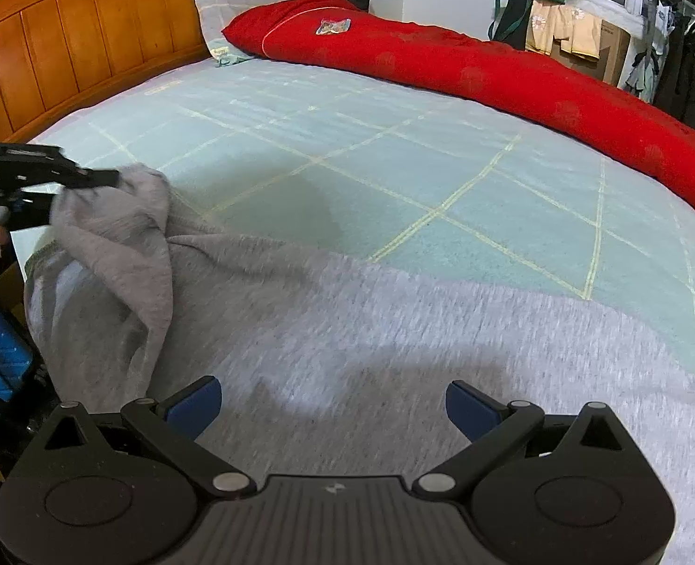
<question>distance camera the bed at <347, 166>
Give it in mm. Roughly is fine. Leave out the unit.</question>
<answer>382</answer>
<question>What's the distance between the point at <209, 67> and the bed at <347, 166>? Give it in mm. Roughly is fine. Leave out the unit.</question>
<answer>858</answer>
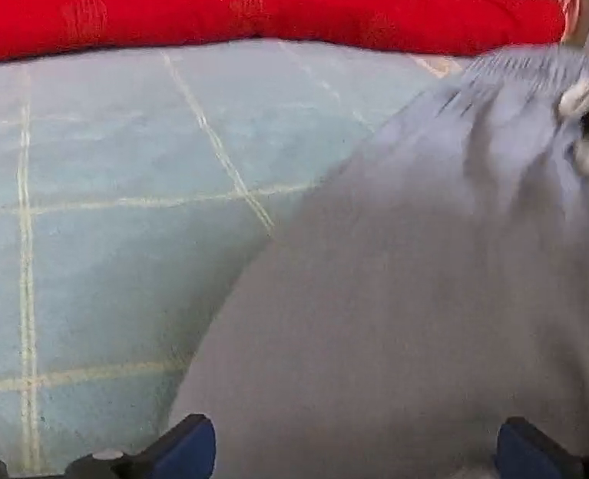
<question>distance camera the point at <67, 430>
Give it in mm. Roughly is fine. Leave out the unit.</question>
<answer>223</answer>
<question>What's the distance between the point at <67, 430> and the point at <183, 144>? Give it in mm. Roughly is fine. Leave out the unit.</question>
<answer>270</answer>
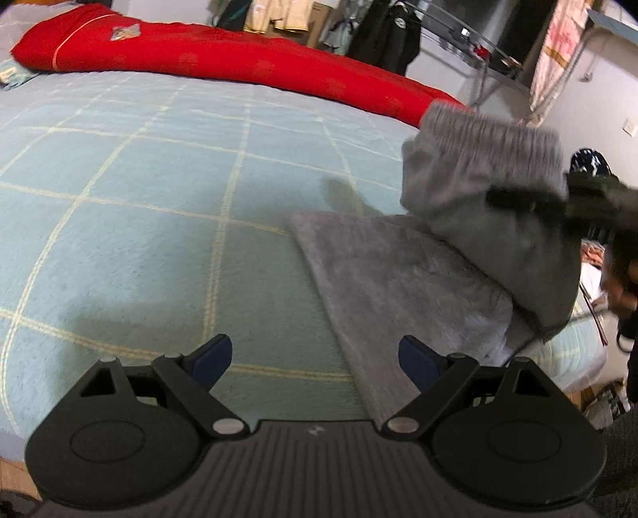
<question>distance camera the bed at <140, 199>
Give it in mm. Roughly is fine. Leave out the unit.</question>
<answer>240</answer>
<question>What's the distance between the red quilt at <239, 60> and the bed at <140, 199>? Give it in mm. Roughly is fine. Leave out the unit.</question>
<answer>550</answer>
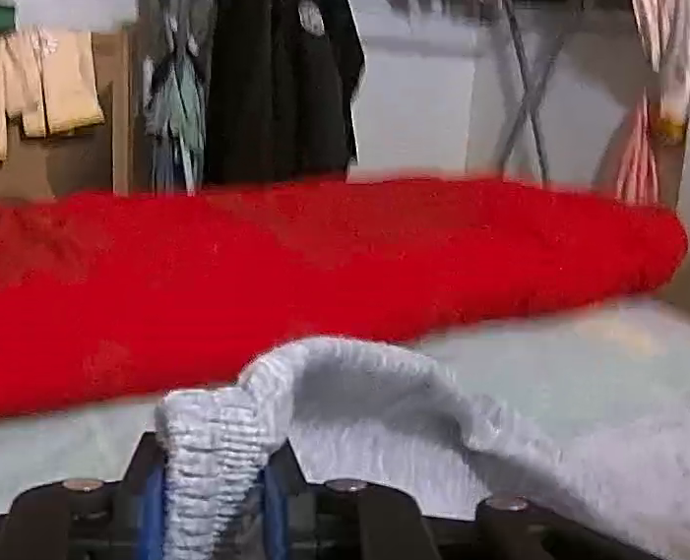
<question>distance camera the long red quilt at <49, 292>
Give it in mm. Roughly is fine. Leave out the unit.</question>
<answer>666</answer>
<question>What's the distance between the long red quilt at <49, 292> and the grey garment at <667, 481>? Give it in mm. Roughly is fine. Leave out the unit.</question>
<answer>600</answer>
